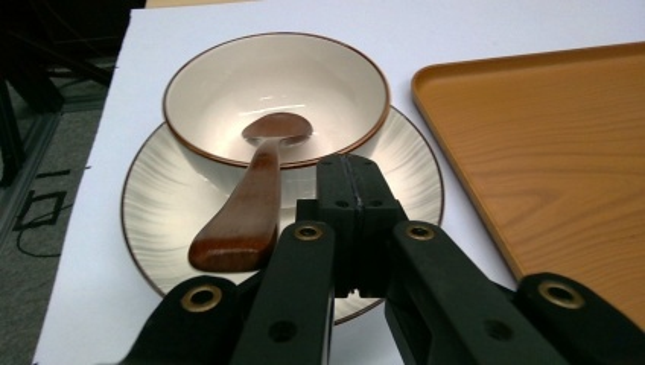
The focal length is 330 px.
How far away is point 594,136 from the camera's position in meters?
0.253

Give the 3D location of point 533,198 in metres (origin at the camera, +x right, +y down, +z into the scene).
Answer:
(0.138, 0.010, 0.215)

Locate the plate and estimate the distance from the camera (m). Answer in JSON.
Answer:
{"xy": [155, 206], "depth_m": 0.190}

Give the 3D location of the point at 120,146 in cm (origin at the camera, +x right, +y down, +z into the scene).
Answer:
(-14.9, -2.7, 24.2)

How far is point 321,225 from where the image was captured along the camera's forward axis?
7.7cm

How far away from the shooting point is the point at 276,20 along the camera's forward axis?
1.151 feet

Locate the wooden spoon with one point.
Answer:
(250, 201)

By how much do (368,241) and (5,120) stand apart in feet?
4.639

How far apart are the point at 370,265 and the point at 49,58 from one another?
1497mm

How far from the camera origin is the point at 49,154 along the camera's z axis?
1.118m

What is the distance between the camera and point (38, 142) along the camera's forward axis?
1149mm

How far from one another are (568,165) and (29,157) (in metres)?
1.457

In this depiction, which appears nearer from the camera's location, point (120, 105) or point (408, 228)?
point (408, 228)

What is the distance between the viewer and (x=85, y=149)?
44.84 inches

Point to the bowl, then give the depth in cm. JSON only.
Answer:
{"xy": [227, 87], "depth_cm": 20.8}

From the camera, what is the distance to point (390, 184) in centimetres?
21.3

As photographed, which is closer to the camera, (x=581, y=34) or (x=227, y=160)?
(x=227, y=160)

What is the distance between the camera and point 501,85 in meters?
0.289

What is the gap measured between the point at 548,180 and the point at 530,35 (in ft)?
0.688

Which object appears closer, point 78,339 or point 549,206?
point 78,339
